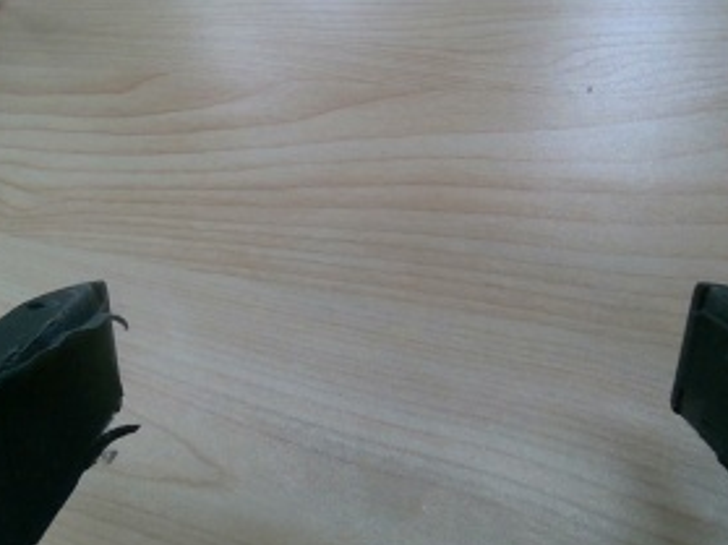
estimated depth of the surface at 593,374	12 centimetres.
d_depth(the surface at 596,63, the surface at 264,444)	6 centimetres.
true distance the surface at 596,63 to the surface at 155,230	15 centimetres.
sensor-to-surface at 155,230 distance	16 centimetres.
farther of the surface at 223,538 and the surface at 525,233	The surface at 525,233.
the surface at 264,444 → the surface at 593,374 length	7 centimetres.
